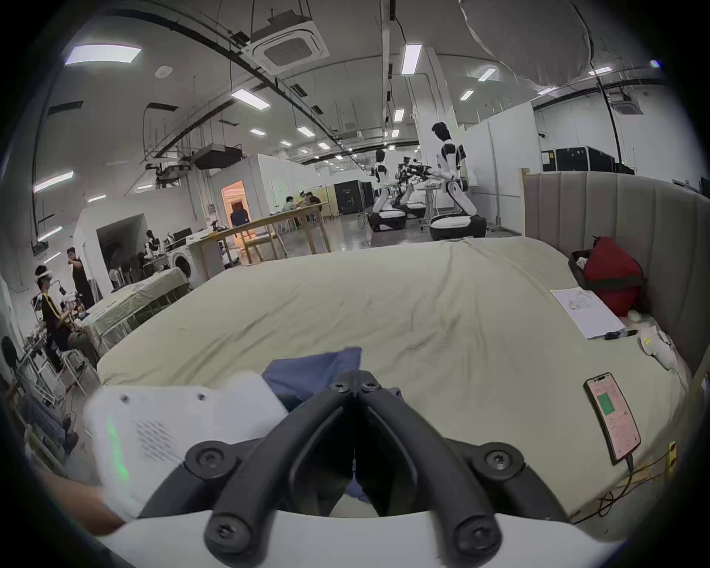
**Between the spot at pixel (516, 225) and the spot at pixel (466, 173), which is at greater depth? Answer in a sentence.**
Of the pair the spot at pixel (516, 225) and the spot at pixel (466, 173), the one farther out is the spot at pixel (466, 173).

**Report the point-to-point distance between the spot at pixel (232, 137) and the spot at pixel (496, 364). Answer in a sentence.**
Going straight from the spot at pixel (232, 137) to the spot at pixel (496, 364) covers 9.97 m.

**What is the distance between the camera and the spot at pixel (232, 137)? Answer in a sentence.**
The camera is separated from the spot at pixel (232, 137) by 6.20 m.

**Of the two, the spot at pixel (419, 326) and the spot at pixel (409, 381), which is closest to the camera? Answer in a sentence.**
Of the spot at pixel (419, 326) and the spot at pixel (409, 381), the one in front from the camera's view is the spot at pixel (409, 381).

